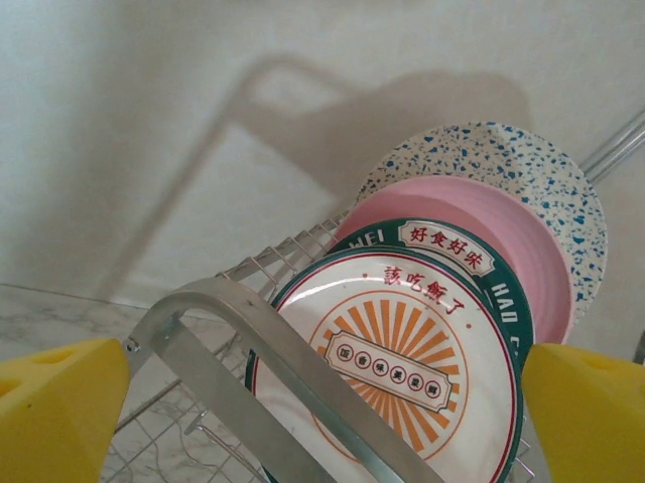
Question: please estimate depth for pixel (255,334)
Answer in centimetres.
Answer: Pixel (255,334) sits about 16.1 centimetres away.

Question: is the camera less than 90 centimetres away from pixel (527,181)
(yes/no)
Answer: yes

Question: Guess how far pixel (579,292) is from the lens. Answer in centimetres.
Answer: Depth: 38.0 centimetres.

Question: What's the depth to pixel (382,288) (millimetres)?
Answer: About 277 millimetres.

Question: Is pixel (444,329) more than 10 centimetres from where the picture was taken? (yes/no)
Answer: yes

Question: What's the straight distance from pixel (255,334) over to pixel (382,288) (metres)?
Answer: Looks like 0.135 metres.

